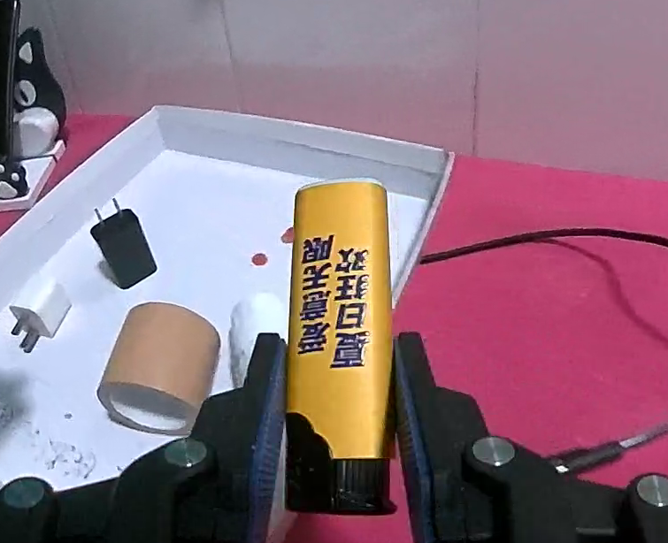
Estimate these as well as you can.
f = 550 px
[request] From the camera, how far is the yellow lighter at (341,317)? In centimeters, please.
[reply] 11.9 cm
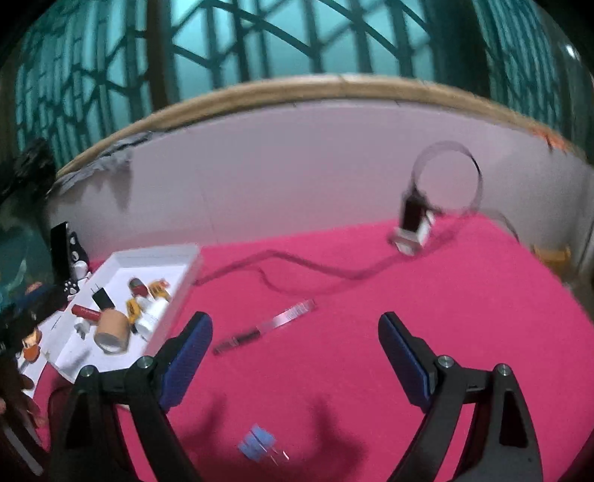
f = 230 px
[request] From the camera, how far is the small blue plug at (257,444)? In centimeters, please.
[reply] 14.6 cm
